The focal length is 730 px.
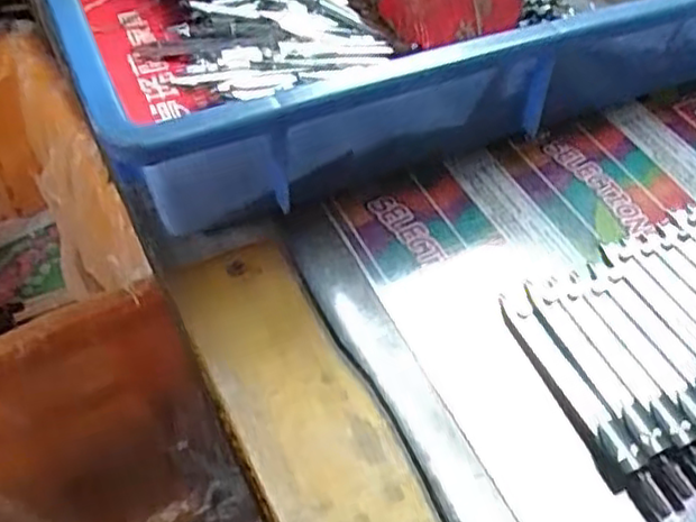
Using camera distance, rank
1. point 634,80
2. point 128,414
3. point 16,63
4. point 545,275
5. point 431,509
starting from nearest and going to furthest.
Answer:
1. point 431,509
2. point 545,275
3. point 634,80
4. point 128,414
5. point 16,63

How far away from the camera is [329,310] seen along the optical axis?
335mm

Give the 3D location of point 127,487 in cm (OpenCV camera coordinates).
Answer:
(-17.3, 17.9, 61.4)

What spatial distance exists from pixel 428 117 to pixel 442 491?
0.180 metres

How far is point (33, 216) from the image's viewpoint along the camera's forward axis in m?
0.794

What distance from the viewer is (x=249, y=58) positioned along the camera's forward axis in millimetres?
414

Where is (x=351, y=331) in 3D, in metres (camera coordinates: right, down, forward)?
(0.002, 0.031, 0.328)

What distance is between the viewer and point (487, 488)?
0.282m

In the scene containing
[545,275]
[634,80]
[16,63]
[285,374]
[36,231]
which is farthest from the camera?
[36,231]

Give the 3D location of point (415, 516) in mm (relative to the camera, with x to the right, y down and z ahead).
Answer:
(26, 96, 278)

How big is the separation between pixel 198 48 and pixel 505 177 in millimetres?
198

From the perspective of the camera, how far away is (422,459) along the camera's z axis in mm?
288

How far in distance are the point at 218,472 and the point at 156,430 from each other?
0.226ft

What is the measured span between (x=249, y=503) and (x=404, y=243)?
36.9 centimetres

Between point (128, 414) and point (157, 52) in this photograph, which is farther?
point (128, 414)

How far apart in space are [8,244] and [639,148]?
64.2 centimetres

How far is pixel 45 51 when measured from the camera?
2.112 feet

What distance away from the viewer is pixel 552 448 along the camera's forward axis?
11.53 inches

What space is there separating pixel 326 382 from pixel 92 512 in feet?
1.270

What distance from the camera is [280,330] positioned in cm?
33.0

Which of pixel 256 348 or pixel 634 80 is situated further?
pixel 634 80

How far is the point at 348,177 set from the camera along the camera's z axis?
1.244 feet
